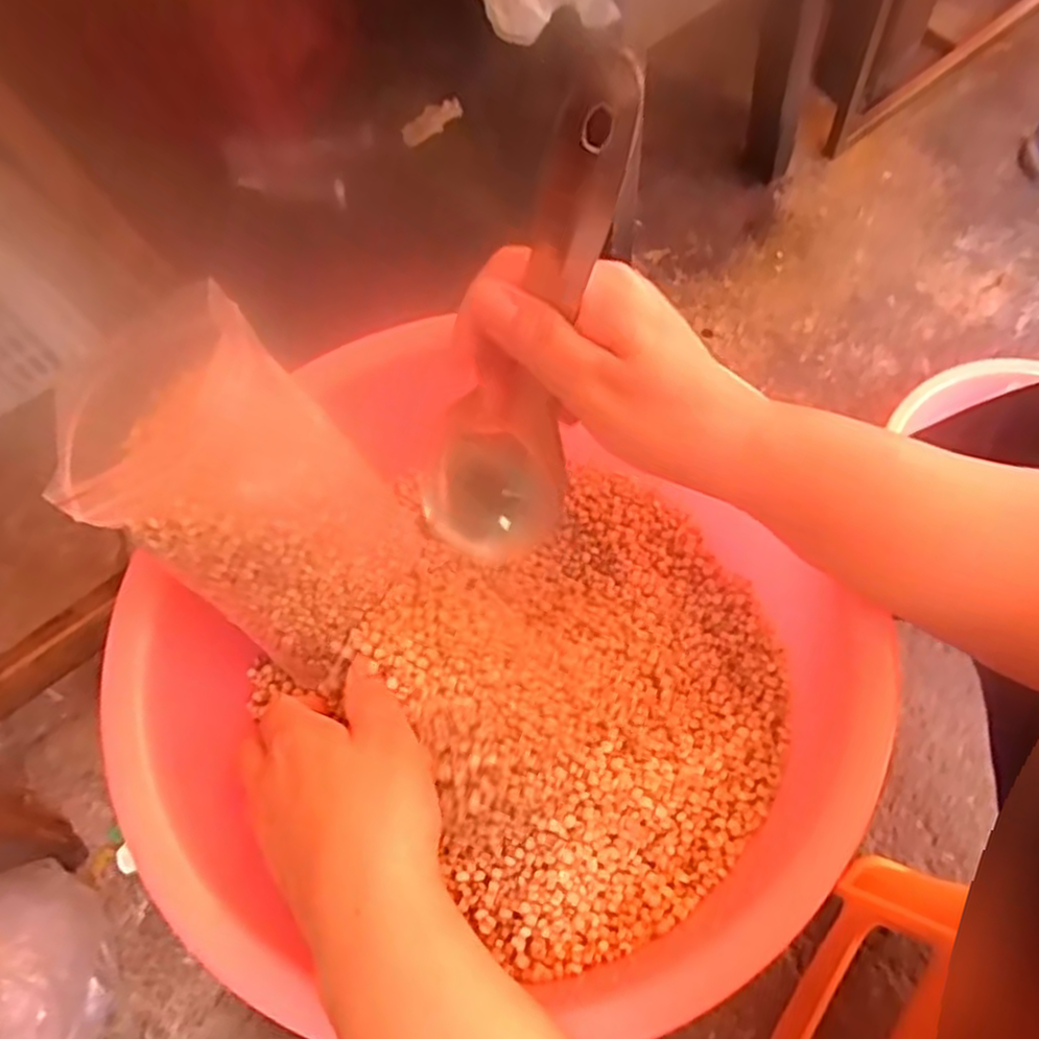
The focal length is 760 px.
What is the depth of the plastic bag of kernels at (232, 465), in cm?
32.2
